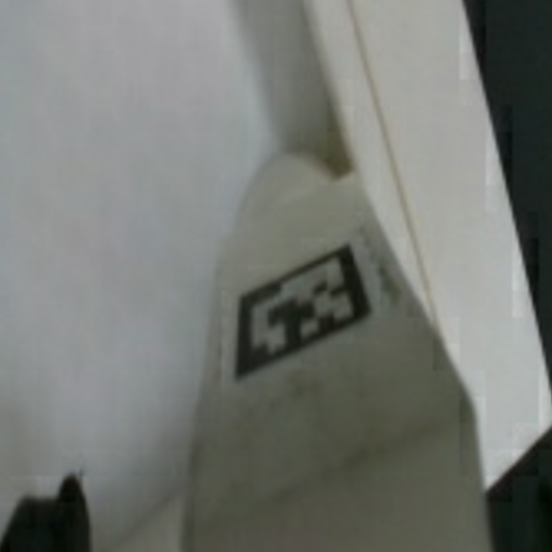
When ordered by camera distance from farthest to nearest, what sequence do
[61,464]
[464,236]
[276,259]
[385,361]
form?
[61,464], [464,236], [276,259], [385,361]

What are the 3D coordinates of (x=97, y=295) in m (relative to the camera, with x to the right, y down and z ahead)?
(-0.049, 0.003, 0.143)

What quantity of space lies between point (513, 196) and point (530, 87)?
0.017 meters

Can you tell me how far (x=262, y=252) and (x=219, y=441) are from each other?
40 mm

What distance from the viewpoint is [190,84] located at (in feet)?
0.443

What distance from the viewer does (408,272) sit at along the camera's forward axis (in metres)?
0.120

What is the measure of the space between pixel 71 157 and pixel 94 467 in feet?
0.167

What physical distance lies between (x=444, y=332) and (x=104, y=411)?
0.093m

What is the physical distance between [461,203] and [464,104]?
13mm

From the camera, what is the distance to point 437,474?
5.5cm

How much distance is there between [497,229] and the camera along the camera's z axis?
0.119 meters

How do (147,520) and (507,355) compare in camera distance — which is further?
(147,520)

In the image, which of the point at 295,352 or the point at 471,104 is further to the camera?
the point at 471,104

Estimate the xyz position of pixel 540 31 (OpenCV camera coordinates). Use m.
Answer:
(0.071, -0.037, 0.139)

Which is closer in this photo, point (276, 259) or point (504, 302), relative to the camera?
point (276, 259)

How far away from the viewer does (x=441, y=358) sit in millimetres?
61

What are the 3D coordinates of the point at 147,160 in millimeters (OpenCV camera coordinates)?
(-34, -17, 138)

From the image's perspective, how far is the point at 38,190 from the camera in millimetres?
137

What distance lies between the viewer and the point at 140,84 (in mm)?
134

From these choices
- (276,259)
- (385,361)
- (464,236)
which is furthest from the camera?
(464,236)

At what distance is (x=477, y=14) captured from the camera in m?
0.138

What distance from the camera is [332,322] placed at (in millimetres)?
75

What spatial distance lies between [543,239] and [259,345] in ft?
0.351
